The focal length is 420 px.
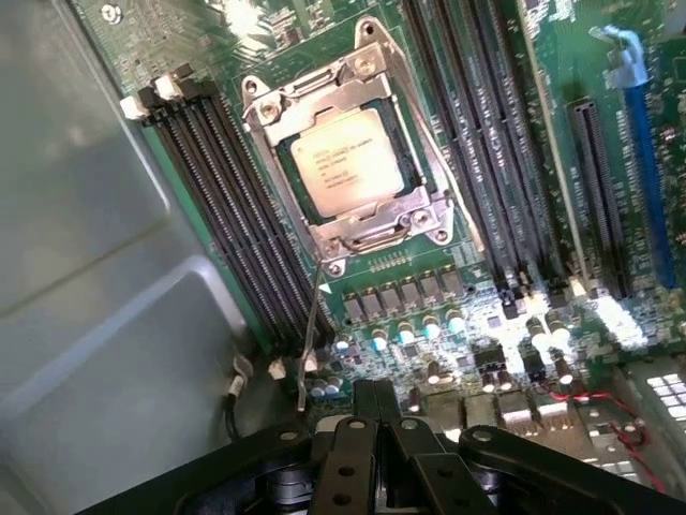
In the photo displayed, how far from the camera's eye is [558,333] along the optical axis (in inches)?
7.94

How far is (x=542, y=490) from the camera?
0.277ft

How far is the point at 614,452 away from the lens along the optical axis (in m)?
0.19

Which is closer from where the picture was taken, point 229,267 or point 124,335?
point 124,335

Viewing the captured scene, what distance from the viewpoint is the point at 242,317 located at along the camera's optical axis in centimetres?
24.3

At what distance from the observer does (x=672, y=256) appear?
17.3 centimetres

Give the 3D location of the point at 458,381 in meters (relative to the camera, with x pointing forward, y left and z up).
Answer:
(0.233, -0.064, -0.066)

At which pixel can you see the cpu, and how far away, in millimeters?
[346, 161], 186 millimeters

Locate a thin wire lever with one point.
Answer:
[311, 333]

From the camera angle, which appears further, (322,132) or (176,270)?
(176,270)

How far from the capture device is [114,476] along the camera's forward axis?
14.4 cm

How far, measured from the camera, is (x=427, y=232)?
19.9 cm

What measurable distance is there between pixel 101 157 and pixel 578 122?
19.8cm

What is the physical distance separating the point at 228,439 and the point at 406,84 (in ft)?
0.61

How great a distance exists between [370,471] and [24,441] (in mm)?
106

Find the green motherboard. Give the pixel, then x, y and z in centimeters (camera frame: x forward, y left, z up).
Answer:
[489, 64], at (16.5, -5.8, 7.8)

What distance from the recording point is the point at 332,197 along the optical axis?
194 millimetres

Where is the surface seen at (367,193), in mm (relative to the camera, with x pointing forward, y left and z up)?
(191, -11, 31)

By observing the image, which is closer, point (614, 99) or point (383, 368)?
point (614, 99)

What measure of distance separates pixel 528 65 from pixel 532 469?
12.8 centimetres
